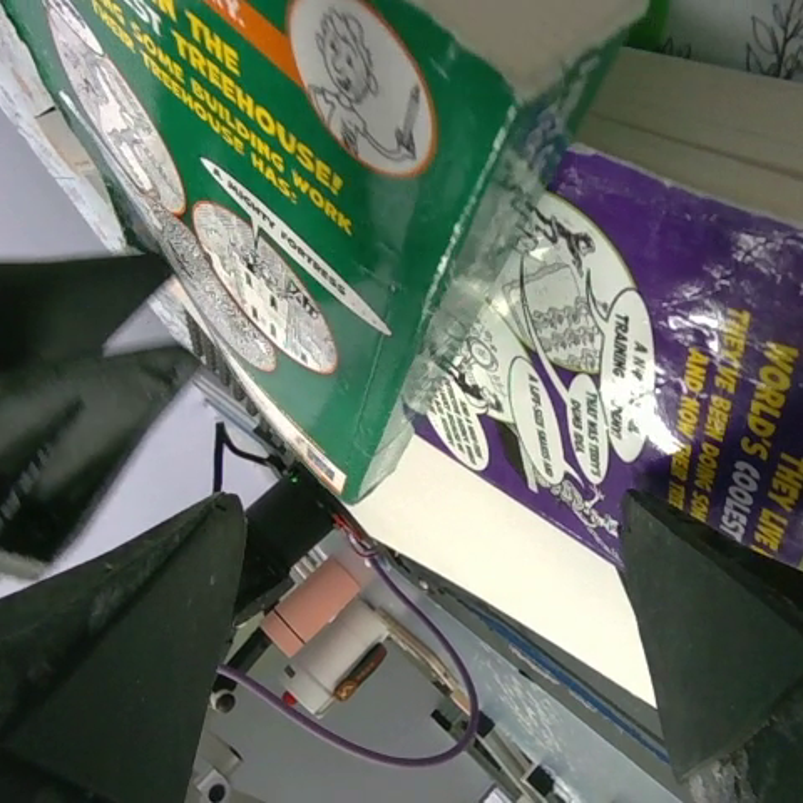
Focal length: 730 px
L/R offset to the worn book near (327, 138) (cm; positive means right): -1.4
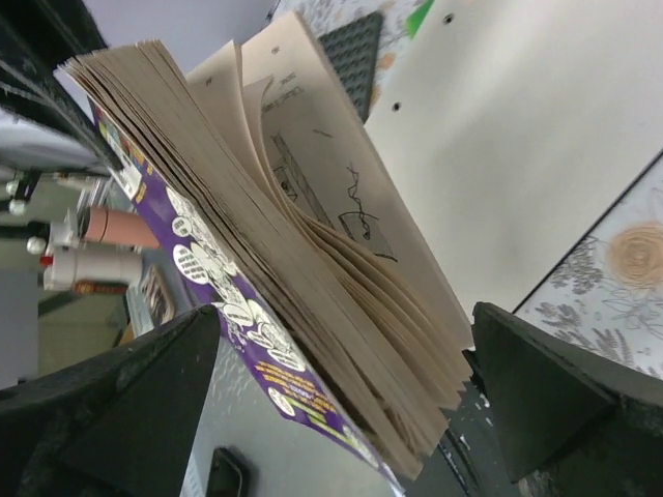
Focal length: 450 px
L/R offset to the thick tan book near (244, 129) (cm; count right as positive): -3.8
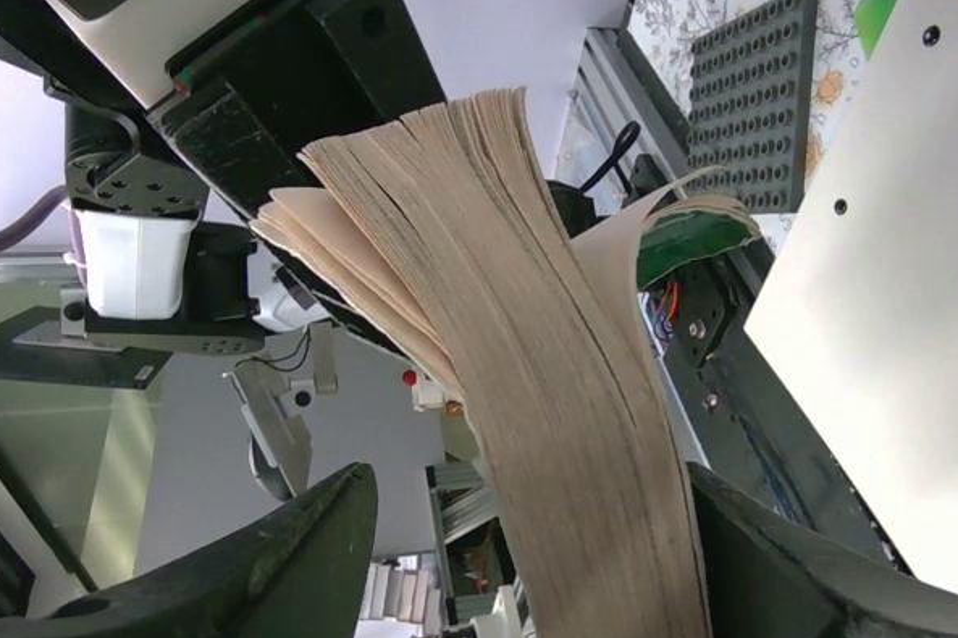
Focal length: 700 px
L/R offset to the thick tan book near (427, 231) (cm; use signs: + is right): -1.5
